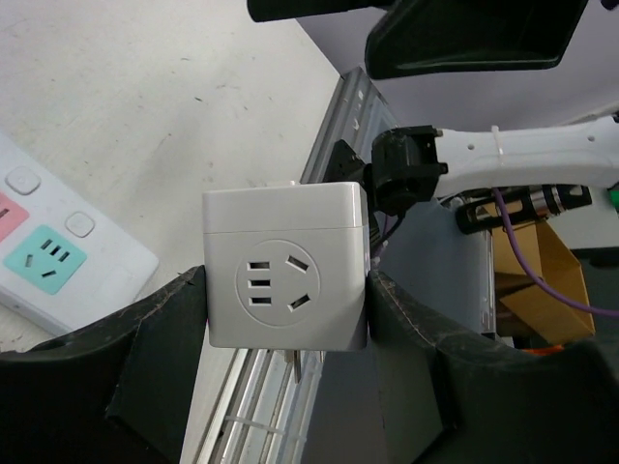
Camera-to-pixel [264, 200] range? Looks like 135 mm.
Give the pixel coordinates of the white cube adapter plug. [285, 266]
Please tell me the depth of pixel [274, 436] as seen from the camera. About 359 mm from the camera.
